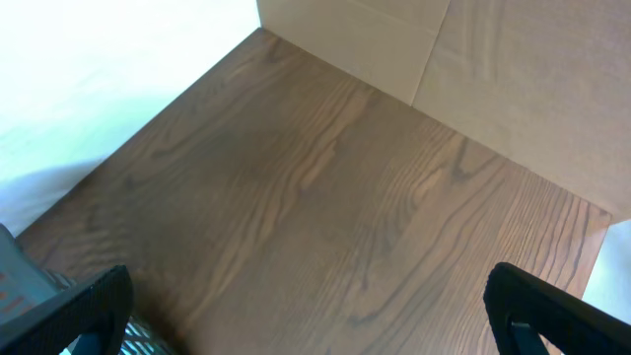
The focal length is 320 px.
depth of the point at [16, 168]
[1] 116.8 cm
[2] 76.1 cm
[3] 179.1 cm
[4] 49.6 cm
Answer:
4
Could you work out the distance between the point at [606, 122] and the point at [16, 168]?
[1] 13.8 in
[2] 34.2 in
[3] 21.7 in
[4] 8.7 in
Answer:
2
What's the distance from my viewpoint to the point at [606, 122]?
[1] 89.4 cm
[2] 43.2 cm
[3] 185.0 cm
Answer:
2
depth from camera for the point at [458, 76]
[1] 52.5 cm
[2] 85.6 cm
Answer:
1
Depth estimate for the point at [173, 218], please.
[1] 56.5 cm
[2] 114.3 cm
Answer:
1
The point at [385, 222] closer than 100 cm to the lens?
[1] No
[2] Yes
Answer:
2
